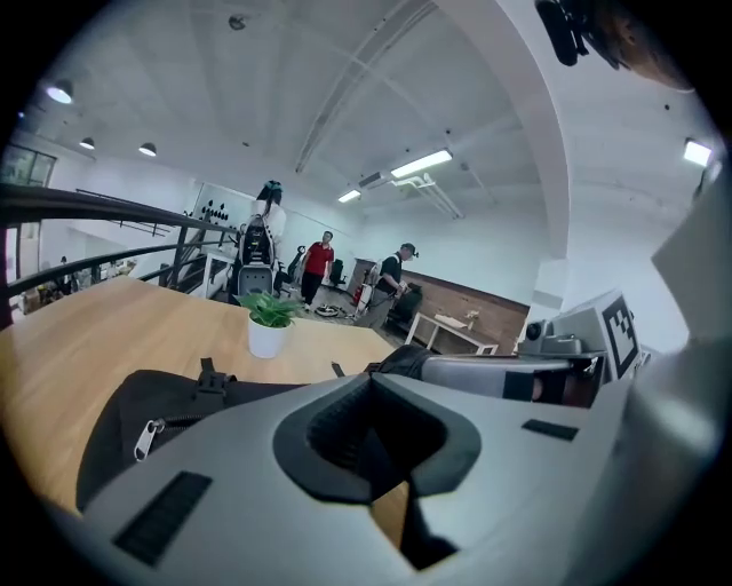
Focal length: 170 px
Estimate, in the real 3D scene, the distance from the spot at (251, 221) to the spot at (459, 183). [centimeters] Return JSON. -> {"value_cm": 338.2}
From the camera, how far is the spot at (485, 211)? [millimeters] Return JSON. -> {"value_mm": 2666}
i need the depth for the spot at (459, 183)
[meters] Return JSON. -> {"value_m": 2.695}
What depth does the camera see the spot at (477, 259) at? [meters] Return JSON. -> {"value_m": 2.700}
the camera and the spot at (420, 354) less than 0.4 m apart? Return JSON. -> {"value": true}
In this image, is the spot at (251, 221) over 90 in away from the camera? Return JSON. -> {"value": false}
